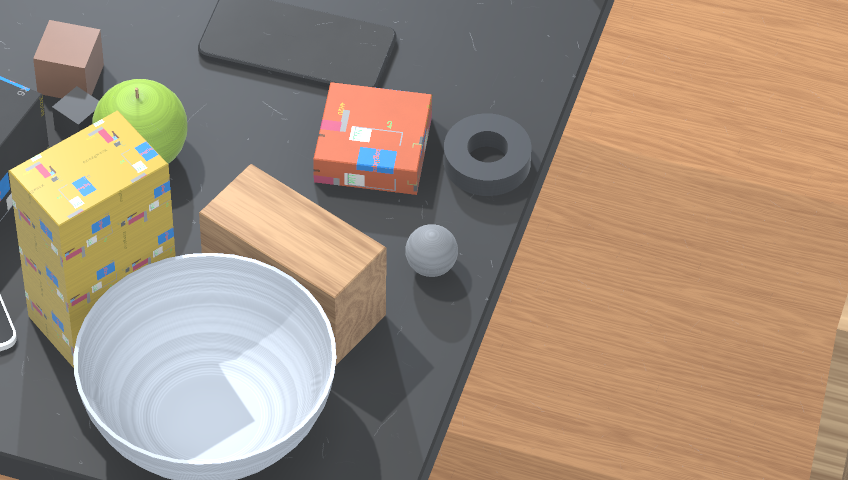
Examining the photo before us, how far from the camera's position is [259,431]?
2410 mm

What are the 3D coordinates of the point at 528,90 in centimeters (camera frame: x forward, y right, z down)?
(262.4, 8.3, -11.9)

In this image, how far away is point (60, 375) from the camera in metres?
2.445

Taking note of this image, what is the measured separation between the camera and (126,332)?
2.421m

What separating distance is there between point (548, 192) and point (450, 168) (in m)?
1.030

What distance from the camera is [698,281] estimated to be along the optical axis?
350.5 cm

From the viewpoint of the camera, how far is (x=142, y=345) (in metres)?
2.431

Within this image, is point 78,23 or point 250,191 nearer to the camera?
point 250,191

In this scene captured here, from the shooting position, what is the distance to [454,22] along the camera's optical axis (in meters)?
2.669

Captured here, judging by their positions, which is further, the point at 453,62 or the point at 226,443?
the point at 453,62

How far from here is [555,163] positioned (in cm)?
360.5

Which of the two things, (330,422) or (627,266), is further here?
(627,266)

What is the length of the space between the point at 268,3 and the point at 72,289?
39.3cm

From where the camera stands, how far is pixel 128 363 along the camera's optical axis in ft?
7.950

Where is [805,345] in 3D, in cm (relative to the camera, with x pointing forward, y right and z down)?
(345.4, 40.0, 11.1)

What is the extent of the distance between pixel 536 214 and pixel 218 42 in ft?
3.185

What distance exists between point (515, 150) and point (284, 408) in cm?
29.7
